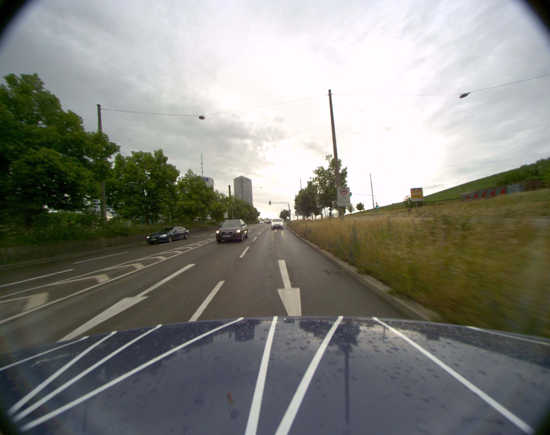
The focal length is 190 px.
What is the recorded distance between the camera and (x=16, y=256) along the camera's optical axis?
9909 millimetres

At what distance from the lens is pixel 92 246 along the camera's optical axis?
13840 mm

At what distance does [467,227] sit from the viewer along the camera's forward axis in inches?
221

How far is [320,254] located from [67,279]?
29.3ft

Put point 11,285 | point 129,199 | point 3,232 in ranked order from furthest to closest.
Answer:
point 129,199
point 3,232
point 11,285

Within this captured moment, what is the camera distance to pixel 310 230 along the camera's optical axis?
44.7ft

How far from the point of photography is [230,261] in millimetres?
7759

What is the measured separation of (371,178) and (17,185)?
59.2 metres

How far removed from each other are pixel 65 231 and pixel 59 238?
2.91 feet

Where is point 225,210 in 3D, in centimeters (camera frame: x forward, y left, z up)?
(4039, 1060, 196)

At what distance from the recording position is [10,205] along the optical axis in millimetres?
10768

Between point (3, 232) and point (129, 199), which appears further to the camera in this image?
point (129, 199)

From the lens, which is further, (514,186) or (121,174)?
(514,186)

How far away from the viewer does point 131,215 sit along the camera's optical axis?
19546 mm

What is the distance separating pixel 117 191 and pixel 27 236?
9.37 meters

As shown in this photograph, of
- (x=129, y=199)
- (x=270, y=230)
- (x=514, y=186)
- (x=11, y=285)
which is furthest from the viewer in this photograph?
(x=514, y=186)

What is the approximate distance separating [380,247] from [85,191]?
1757 centimetres

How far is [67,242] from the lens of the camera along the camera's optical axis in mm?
12641

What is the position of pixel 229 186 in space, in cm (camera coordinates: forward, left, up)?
(5534, 1336, 954)

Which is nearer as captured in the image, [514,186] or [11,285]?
[11,285]

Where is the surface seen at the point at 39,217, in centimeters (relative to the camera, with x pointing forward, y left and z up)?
(1405, 1718, 13)

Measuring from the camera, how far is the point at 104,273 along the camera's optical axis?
6955mm

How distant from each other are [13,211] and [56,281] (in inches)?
378
